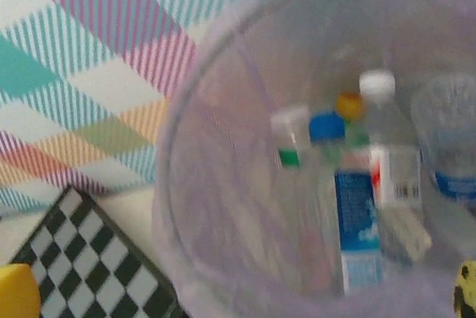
1. Side offset from my fingertips to the whitish plastic bottle at (x=394, y=146) (inches)? No need to be exact. Answer in a sentence.
Measured sideways from the fingers, the position of the whitish plastic bottle at (x=394, y=146) is 5 inches to the right.
2. Along the gripper's pointing direction, how far is the fingertip plane from the whitish plastic bottle at (x=394, y=146) (inches)? No need to be exact. Answer in a sentence.
Only counting the approach direction, the whitish plastic bottle at (x=394, y=146) is forward of the fingertip plane by 10 inches.
